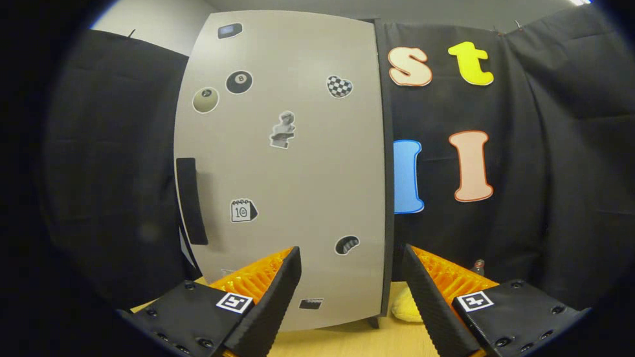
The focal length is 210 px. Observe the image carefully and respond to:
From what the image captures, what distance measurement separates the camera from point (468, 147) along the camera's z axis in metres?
0.65

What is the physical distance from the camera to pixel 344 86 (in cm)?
32.5

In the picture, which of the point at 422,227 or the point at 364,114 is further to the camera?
the point at 422,227

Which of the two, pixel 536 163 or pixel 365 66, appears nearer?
pixel 365 66

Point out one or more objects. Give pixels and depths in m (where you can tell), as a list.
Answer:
- yellow shoe (405,307): 0.425 m
- worktop (350,352)

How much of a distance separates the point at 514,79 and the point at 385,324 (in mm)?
1235

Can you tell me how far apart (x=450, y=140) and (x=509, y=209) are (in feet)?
1.38

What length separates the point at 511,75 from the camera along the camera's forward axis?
54.5 cm

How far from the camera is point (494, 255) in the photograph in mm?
606

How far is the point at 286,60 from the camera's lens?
293 millimetres

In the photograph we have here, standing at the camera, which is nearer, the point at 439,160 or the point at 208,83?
the point at 208,83

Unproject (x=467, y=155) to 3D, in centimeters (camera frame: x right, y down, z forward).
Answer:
(56.2, -9.5, 65.3)

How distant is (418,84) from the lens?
0.70 m

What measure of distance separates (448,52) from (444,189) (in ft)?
2.38

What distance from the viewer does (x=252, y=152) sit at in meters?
0.30

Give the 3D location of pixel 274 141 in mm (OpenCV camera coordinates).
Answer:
(-65, -60, 304)

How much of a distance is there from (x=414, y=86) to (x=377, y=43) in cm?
48.0

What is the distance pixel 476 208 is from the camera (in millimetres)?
640
